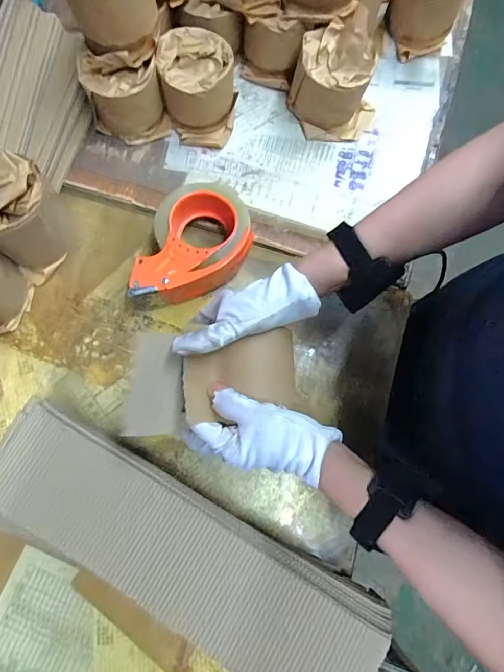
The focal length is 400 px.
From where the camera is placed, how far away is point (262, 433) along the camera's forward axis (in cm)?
36.0

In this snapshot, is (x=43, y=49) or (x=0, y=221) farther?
(x=43, y=49)

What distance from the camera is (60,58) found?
535mm

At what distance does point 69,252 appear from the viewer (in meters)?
0.507

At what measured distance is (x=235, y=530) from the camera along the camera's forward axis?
0.393 metres

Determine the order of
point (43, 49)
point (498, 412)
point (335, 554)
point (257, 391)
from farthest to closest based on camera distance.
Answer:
point (43, 49) > point (335, 554) > point (257, 391) > point (498, 412)

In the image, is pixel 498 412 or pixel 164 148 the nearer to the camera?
pixel 498 412

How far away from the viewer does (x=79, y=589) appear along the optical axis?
1.449ft

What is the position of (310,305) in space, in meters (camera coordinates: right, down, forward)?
(0.054, -0.030, 0.381)

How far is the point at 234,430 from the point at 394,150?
45.3 centimetres

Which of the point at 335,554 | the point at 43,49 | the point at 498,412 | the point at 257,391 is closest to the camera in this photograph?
the point at 498,412

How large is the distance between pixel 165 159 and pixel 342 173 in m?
0.243

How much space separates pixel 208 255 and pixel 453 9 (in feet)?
1.634

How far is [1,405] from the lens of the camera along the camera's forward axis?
47.0cm

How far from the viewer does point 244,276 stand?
513mm

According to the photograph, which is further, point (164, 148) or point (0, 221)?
point (164, 148)

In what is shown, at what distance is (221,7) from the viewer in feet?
1.656

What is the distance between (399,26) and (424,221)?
438mm

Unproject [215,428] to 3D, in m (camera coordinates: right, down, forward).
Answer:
(-0.035, 0.084, 0.377)

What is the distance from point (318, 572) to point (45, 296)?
1.425 feet

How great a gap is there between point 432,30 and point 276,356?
1.807 feet

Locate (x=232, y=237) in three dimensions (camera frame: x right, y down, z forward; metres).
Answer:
(-0.023, -0.113, 0.455)

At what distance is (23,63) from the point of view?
0.494m
